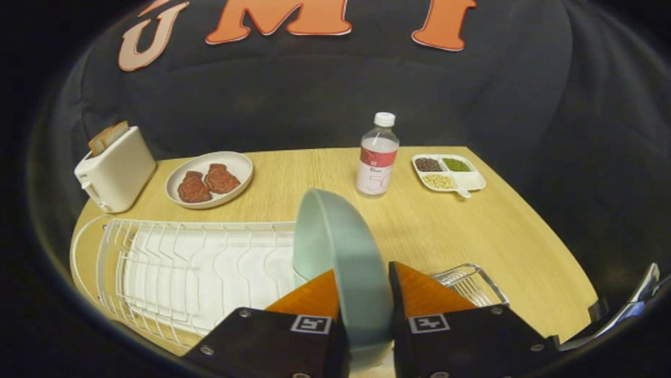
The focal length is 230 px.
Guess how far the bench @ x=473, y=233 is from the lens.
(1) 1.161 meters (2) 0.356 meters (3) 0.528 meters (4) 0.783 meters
(2)
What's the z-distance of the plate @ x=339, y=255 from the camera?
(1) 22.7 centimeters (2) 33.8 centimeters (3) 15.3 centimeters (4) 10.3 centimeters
(4)
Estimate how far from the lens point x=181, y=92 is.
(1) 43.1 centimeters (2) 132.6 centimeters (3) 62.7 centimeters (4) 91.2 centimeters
(1)
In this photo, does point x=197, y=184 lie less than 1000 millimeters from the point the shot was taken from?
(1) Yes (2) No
(1)
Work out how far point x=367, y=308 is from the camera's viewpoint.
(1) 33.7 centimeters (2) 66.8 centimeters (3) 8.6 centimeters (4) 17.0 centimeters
(3)
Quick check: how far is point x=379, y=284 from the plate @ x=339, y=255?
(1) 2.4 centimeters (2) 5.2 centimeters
(1)
